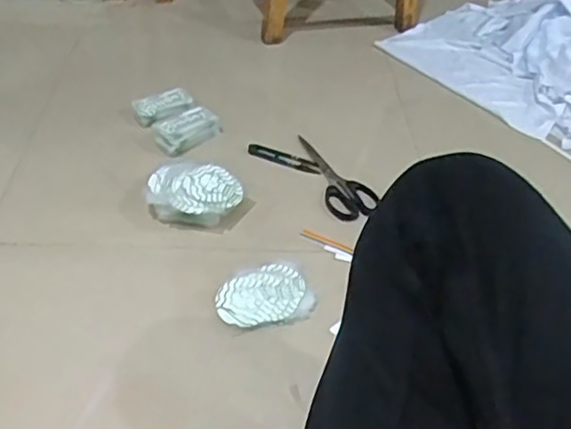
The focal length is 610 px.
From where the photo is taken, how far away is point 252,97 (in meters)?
1.132

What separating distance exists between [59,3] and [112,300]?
2.523 feet

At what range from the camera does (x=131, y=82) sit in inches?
47.74

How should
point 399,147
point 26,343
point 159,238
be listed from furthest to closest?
point 399,147, point 159,238, point 26,343

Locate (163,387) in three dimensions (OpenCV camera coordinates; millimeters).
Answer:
(-124, 175, 614)

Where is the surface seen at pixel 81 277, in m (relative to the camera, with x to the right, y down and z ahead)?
(-0.242, 0.074, 0.717)

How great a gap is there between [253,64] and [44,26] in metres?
0.412

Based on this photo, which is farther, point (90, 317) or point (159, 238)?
point (159, 238)

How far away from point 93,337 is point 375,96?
0.659 meters

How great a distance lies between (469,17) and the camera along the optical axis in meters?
1.277

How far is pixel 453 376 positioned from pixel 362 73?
781 millimetres

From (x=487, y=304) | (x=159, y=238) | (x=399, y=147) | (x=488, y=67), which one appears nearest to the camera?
(x=487, y=304)

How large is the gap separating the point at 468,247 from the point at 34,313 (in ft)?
1.593

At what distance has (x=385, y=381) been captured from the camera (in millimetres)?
434

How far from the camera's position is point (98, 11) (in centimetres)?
122.5

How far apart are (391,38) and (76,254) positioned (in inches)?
29.86

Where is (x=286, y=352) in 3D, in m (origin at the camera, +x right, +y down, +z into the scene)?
(0.001, 0.151, 0.660)

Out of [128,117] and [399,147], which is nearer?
[128,117]

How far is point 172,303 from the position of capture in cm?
68.5

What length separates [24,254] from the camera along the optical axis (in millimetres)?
744

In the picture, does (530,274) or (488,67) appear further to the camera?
(488,67)

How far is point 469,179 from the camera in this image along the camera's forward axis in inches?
17.95

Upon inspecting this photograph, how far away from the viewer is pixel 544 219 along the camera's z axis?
45.1 centimetres
